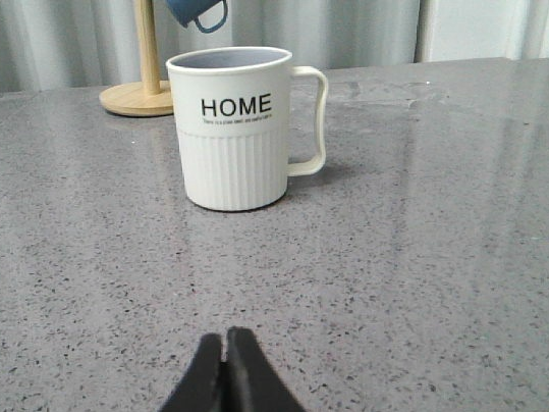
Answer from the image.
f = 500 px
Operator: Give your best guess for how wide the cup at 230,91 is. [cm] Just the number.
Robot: 10.3
